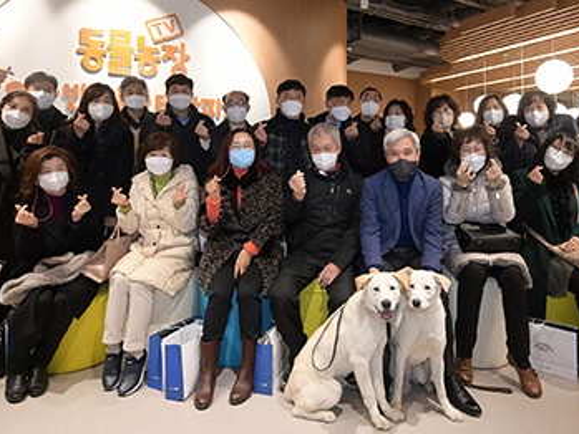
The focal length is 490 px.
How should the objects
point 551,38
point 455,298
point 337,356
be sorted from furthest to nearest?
point 551,38 → point 455,298 → point 337,356

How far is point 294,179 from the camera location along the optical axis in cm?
285

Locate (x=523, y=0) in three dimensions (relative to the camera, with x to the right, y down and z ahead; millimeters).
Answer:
(2991, -2765, 6080)

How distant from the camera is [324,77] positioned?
556 centimetres

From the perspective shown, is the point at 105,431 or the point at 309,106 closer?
the point at 105,431

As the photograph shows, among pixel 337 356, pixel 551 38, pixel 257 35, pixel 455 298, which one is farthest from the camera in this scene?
pixel 551 38

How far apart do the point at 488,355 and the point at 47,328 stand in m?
2.63

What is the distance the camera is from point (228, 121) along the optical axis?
3738 mm

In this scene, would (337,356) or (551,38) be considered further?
(551,38)

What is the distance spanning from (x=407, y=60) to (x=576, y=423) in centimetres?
845

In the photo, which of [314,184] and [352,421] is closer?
[352,421]

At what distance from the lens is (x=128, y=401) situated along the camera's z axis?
273cm

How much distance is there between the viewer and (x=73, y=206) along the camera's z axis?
10.2 ft

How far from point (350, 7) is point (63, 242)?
479 centimetres

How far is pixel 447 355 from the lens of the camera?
8.47 ft

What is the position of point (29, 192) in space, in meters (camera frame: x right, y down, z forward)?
(-1.51, -0.14, 3.00)

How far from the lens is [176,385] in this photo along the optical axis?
2.69 m

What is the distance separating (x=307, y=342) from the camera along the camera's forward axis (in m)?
2.56

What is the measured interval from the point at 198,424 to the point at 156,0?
3734 mm

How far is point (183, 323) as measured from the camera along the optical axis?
2989 millimetres

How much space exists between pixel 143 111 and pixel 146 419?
217 centimetres

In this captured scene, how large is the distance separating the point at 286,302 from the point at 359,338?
573 mm

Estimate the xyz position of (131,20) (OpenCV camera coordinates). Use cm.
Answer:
(-137, -173, 445)
